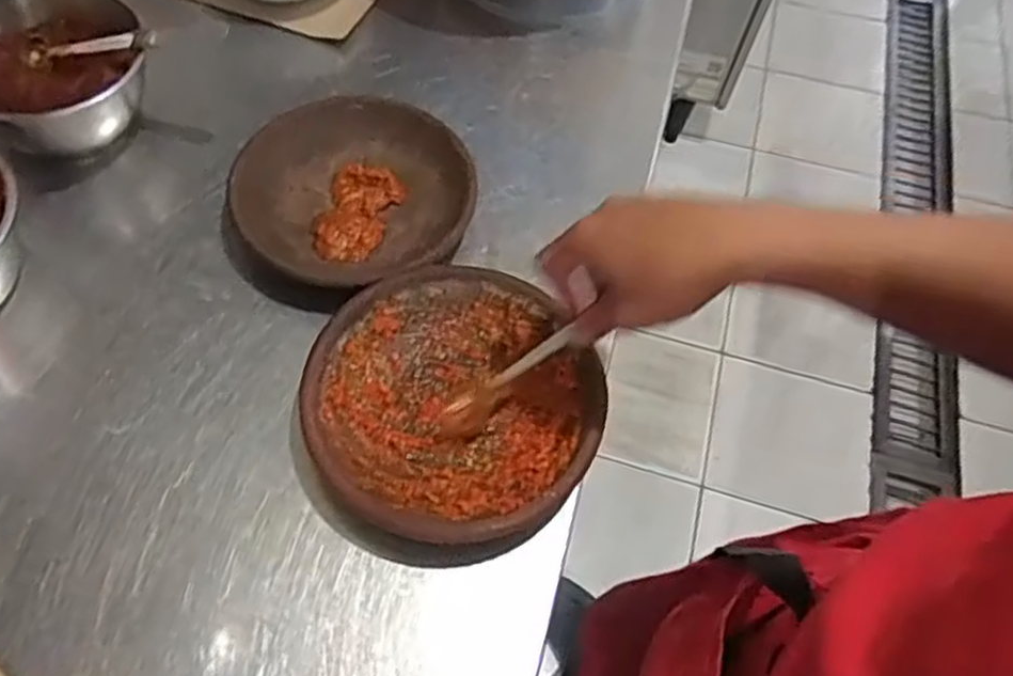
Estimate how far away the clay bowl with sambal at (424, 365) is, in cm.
55.0
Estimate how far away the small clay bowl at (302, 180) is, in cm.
64.8
